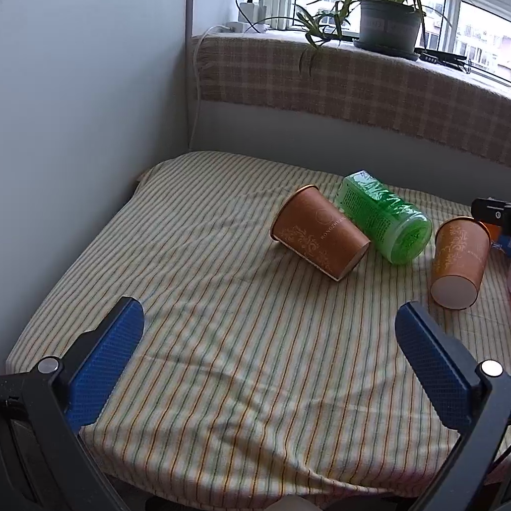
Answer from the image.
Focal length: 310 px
Input: How wide is the orange paper cup near (308,223) from the gripper's point of view? Answer in a sentence.
Output: To fit around the orange paper cup near (308,223), the fingers should spread 57 millimeters.
Input: the depth at the orange paper cup near (308,223)? Answer in a sentence.
Output: From the viewpoint of this photo, the orange paper cup near (308,223) is 286 millimeters away.
Input: What would the orange paper cup near (308,223) measure tip to tip? Answer in a sentence.
Output: The real-world length of the orange paper cup near (308,223) comes to approximately 89 millimeters.
Input: Give me the depth of the green bottle. Answer in a sentence.
Output: From the viewpoint of this photo, the green bottle is 288 millimeters away.
